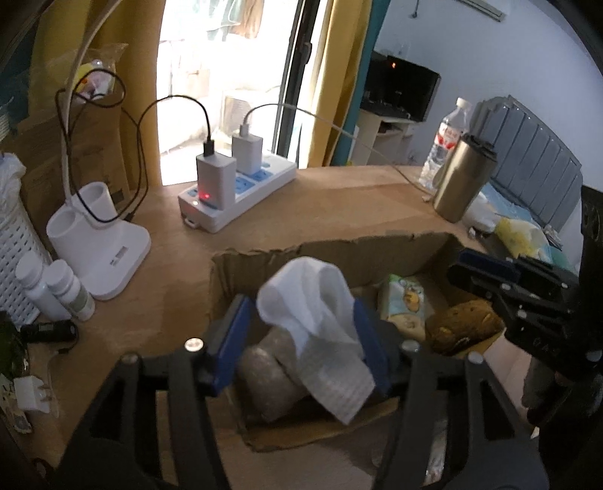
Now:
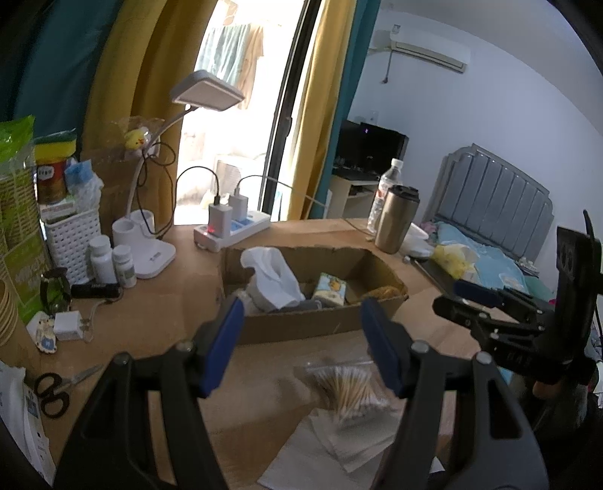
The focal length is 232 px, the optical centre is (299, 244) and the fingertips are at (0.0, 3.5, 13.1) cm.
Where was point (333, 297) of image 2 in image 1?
[413, 327]
